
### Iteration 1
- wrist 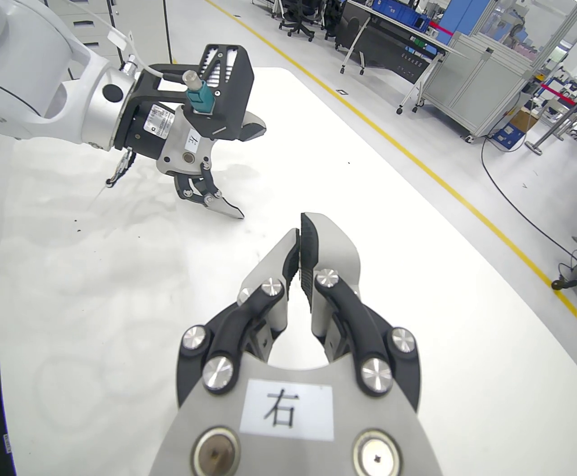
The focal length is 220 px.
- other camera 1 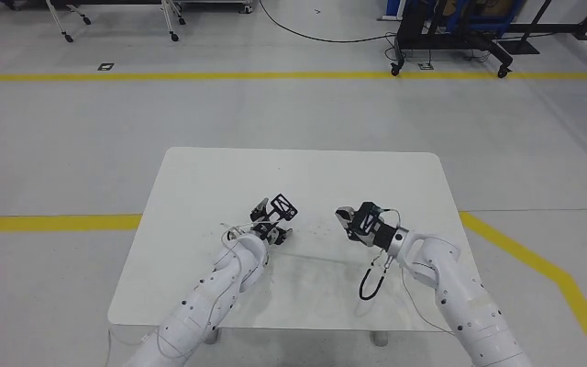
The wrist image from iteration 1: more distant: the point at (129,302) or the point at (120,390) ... point at (129,302)

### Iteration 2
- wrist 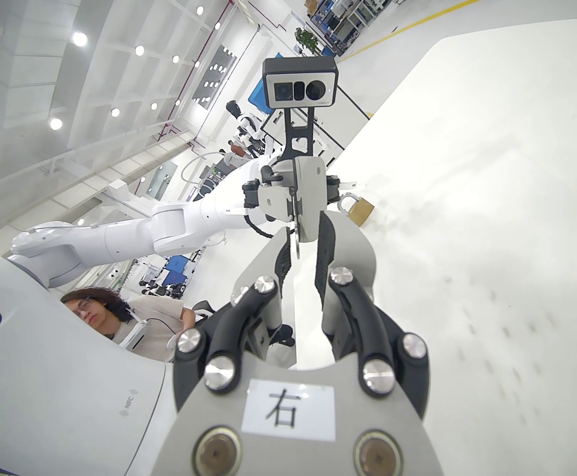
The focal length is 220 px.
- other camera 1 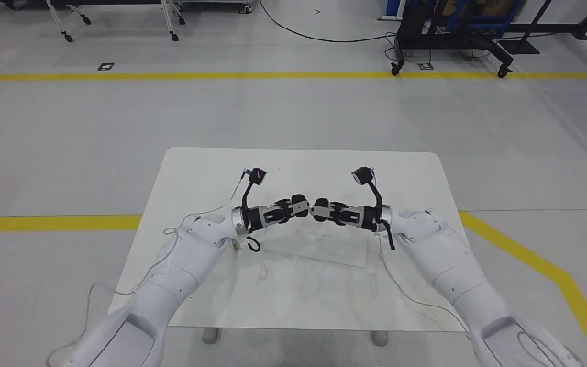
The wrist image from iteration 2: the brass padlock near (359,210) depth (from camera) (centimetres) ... 37.6
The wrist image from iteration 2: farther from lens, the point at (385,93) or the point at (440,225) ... point at (385,93)
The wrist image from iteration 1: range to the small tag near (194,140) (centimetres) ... 22.9
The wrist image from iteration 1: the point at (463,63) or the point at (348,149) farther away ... point at (463,63)
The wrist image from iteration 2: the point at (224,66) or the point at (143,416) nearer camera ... point at (143,416)
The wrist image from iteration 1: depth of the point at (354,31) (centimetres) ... 306.5
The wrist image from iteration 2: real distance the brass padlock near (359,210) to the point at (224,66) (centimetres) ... 677.4
